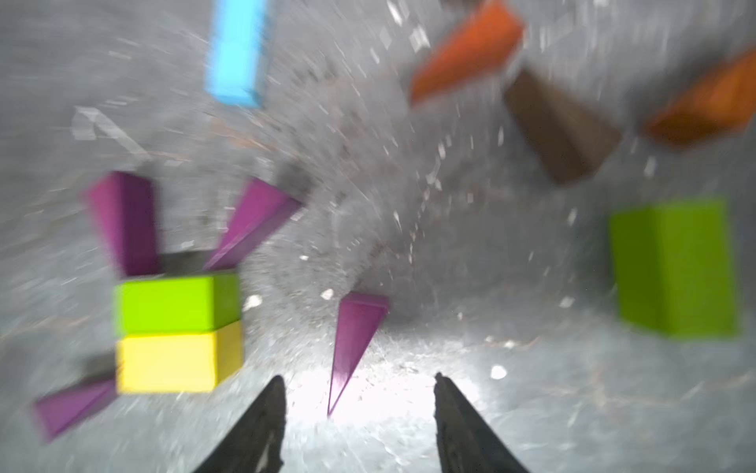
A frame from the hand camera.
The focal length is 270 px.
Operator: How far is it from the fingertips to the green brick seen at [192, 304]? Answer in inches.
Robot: It measures 4.6 in.
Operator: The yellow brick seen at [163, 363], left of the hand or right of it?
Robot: Left for the yellow brick seen at [163, 363].
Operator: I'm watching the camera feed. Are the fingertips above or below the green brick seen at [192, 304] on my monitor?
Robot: The fingertips appear below the green brick seen at [192, 304] in the picture.
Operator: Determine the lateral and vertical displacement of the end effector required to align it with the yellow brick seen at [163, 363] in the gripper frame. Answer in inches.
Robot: It's 4.6 in left and 1.7 in down in the gripper's frame.
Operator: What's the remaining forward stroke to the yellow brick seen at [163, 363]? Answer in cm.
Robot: That'd be 4.3 cm.
